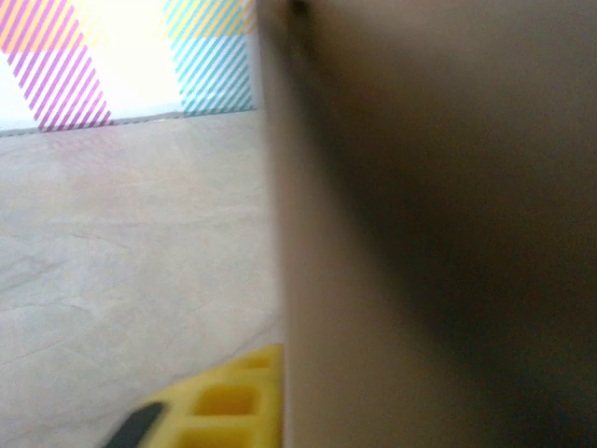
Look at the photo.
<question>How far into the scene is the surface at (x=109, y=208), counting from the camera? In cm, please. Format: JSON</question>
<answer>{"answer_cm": 29.2}</answer>
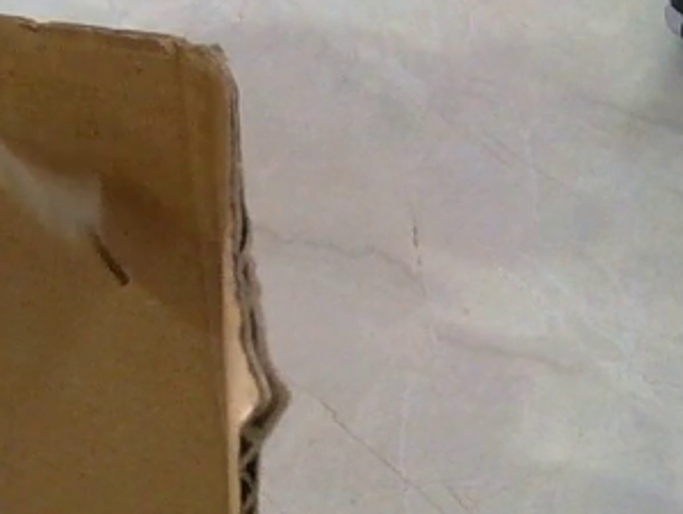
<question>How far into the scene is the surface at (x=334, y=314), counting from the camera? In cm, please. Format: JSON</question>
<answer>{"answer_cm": 28.4}</answer>
